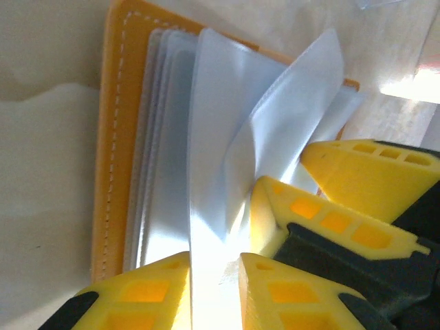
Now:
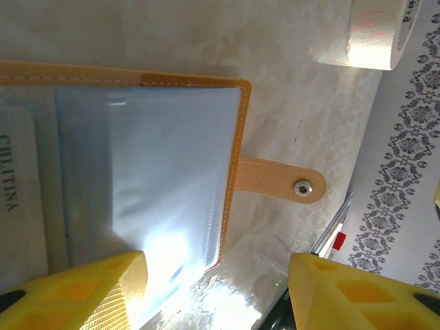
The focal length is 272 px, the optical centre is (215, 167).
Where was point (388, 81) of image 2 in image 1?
[439, 118]
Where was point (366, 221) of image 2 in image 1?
hidden
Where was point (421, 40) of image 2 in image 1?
out of view
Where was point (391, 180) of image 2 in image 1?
hidden
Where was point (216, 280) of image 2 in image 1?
hidden
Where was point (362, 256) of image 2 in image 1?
hidden
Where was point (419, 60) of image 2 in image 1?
out of view
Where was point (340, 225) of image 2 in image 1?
hidden
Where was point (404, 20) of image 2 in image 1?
out of view
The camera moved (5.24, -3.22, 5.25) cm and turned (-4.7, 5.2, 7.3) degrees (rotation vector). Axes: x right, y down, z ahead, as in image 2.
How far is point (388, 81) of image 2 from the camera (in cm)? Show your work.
Match in image 1: (439, 118)
Lens distortion: small
Without the rotation = (439, 118) rotated by (4.7, -5.2, -7.3) degrees = (396, 73)
Shift in x = 396 − 388 = 8 px, too small to triangulate
Depth ≈ 48.6 cm
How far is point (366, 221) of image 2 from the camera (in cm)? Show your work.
Match in image 1: hidden, so can't triangulate
Depth ≈ 59.0 cm
